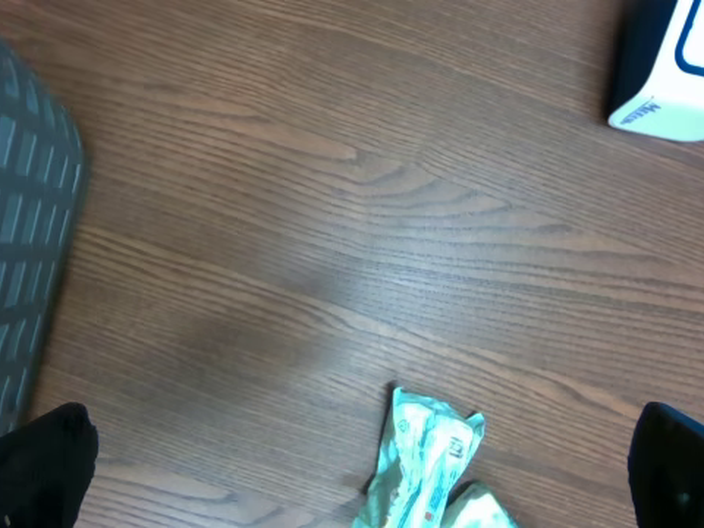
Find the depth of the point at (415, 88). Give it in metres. 0.386 metres from the camera.
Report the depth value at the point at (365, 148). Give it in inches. The depth is 15.0 inches.
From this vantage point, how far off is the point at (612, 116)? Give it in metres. About 0.392 metres.
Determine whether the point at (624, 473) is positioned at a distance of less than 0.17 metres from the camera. no
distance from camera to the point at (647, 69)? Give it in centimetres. It's roughly 35.1 centimetres from the lens.
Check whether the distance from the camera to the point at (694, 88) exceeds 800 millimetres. no
